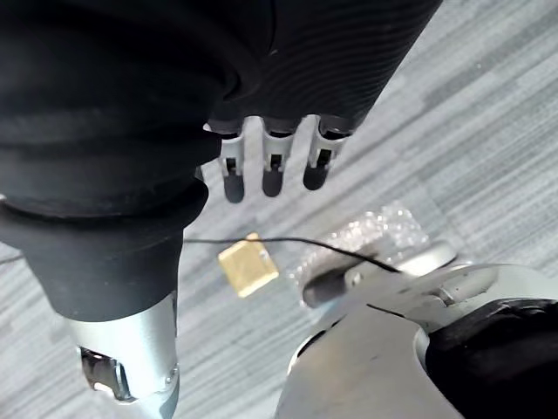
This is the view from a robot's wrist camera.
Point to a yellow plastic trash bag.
This image doesn't seem to have a yellow plastic trash bag in it.
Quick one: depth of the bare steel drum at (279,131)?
I'd need a view that shows the bare steel drum, and this one doesn't.
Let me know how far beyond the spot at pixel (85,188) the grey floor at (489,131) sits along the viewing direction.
The grey floor at (489,131) is 20.0 inches farther back.
